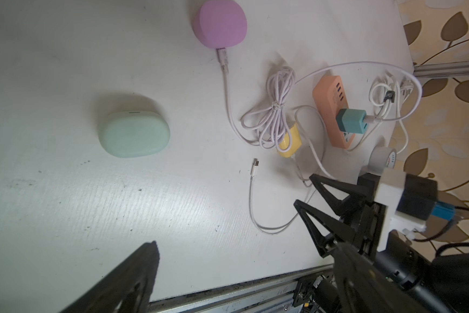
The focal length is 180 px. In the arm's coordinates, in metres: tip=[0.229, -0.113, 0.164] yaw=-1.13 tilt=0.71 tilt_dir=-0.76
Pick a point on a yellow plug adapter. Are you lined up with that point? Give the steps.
Yellow plug adapter: pixel (296, 137)
Going straight down, the gripper lands at: (163, 171)
Gap right in the picture ≈ 0.198 m
Gap up in the picture ≈ 0.019 m
Picture right, in the arm's axes = (cos(yaw), sin(yaw)) = (cos(-1.13), sin(-1.13)) = (0.427, -0.904)
Picture up, in the arm's axes = (-sin(yaw), cos(yaw)) = (0.904, 0.427)
Move = gap right × picture right + gap up × picture up = 0.198 × (0.427, -0.904) + 0.019 × (0.904, 0.427) = (0.102, -0.171) m
New position = tip + move = (0.229, -0.113) + (0.102, -0.171) = (0.331, -0.284) m
Length of the move = √(0.102² + (-0.171)²) = 0.199 m
Lined up (within 0.02 m)? 0.199 ≥ 0.02, so no
